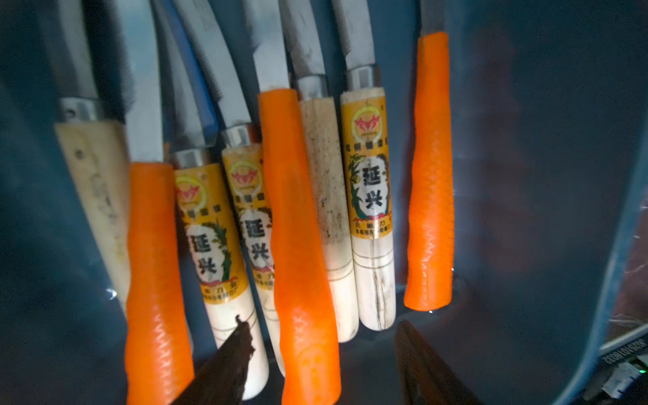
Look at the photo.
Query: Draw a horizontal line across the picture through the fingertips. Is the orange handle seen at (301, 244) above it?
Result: yes
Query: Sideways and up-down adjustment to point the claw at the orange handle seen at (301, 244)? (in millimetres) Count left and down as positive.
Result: [9, -31]
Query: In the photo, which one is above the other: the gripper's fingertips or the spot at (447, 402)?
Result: the gripper's fingertips
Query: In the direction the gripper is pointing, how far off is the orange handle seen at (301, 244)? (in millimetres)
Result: 14
